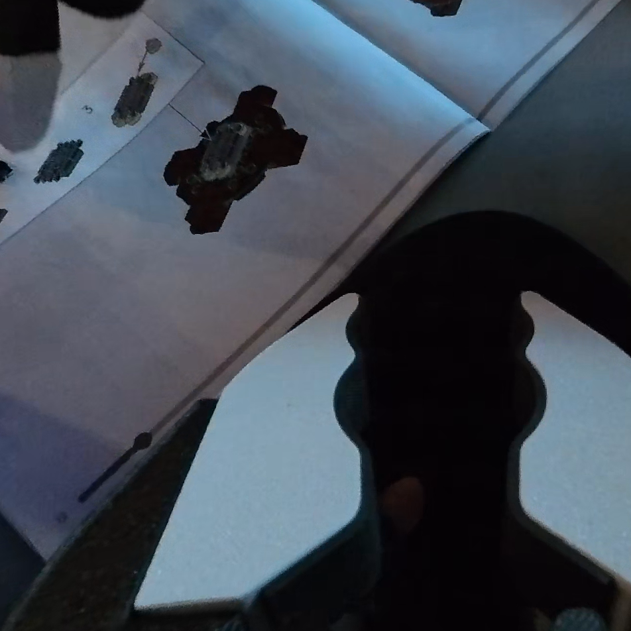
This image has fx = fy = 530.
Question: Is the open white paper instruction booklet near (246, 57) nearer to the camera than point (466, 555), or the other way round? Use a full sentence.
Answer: Between point (466, 555) and the open white paper instruction booklet near (246, 57), the one closer to the camera is point (466, 555).

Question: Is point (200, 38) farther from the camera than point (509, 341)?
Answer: Yes

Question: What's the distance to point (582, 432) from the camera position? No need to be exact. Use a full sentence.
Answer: In camera coordinates, point (582, 432) has a depth of 8 cm.

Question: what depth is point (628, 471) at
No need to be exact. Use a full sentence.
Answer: The camera's distance to point (628, 471) comes out to 7 cm.

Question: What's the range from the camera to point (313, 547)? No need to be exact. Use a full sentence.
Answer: The distance between the lens and point (313, 547) is 7 cm.

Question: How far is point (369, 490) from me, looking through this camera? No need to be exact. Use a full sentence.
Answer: The camera sees point (369, 490) at a depth of 8 cm.

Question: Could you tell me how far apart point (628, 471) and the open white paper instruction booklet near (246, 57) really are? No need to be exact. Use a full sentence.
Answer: Between point (628, 471) and the open white paper instruction booklet near (246, 57), the distance is 20 cm.

